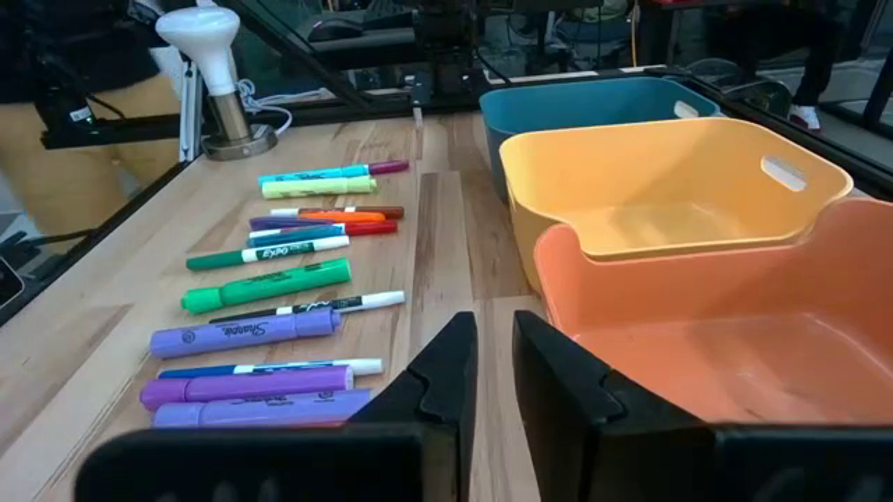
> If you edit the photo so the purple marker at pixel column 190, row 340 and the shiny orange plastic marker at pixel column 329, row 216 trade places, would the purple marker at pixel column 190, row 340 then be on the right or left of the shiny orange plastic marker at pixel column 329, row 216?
right
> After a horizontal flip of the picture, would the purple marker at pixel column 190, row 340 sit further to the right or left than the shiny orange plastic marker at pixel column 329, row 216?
right
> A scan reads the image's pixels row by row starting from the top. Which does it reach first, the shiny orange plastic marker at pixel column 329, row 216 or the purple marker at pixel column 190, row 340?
the shiny orange plastic marker
